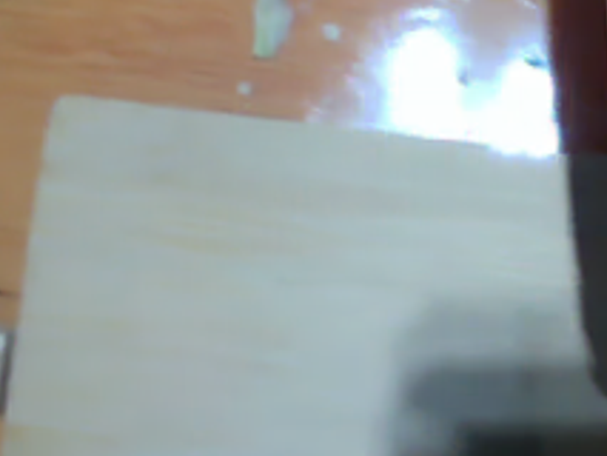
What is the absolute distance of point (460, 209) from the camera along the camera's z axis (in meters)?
0.281

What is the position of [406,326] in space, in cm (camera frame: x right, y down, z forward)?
(2.2, 2.2, 28.1)

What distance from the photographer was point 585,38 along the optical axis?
295 millimetres

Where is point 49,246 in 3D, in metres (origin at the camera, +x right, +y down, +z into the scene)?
(-0.055, 0.004, 0.291)

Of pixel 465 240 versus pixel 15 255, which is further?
pixel 15 255

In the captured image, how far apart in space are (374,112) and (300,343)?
0.188 feet

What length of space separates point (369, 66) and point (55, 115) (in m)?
0.071

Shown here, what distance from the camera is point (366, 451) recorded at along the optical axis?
281 millimetres

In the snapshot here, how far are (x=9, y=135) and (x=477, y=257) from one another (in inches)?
4.48

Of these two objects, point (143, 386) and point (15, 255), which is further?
point (15, 255)

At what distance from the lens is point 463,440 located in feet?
0.915

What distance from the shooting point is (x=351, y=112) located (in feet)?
0.987

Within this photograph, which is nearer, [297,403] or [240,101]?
[297,403]

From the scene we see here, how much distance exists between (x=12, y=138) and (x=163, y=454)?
8.3 cm

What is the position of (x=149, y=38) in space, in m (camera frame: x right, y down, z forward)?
(-0.035, -0.044, 0.308)

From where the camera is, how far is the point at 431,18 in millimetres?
300

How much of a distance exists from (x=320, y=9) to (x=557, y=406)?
0.107 meters

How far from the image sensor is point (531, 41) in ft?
0.974

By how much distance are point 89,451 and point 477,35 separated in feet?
0.419

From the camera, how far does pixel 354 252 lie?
283 millimetres

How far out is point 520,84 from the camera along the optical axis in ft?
0.974
